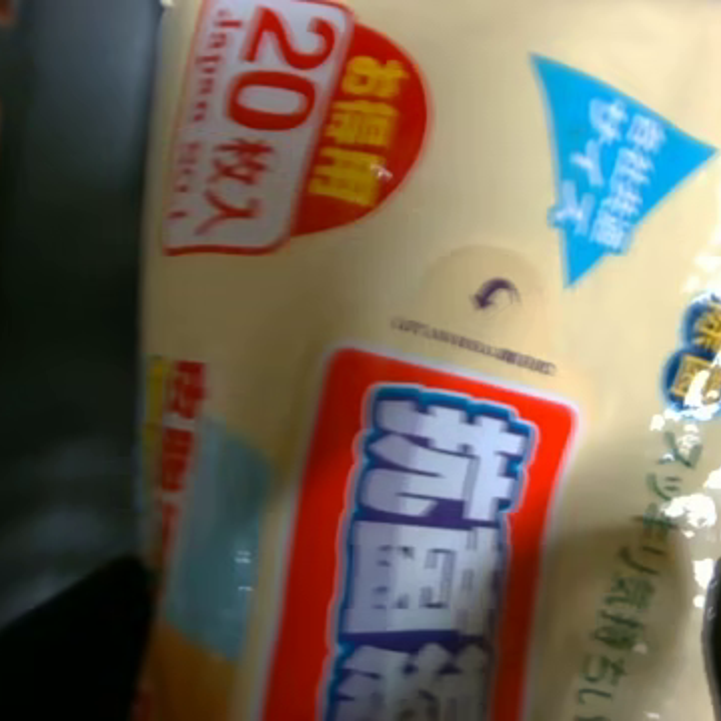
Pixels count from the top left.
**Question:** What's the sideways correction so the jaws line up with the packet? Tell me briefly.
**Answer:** Around 1.8 cm right.

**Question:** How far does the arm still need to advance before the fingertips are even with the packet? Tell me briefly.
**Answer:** About 1.6 cm, forward only.

